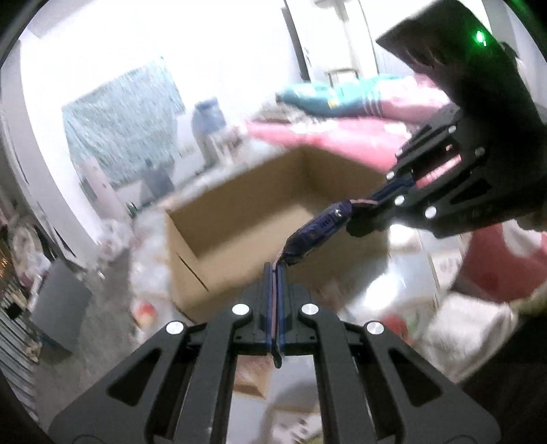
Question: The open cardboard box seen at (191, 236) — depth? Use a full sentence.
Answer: The open cardboard box seen at (191, 236) lies at roughly 36.9 cm from the camera.

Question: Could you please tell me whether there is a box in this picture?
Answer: Yes, there is a box in the picture.

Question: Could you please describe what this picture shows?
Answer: A black robotic gripper holds a thin dark object in front of an open brown box on a patterned surface, with pink and blue fabric and a pale wall behind.

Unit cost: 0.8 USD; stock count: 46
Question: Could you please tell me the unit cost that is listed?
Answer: The listed unit cost is 0.8 USD.

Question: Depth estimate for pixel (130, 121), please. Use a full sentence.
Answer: In camera coordinates, pixel (130, 121) has a depth of 155.8 cm.

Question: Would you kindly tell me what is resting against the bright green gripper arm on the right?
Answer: The gripper arm is actually black.

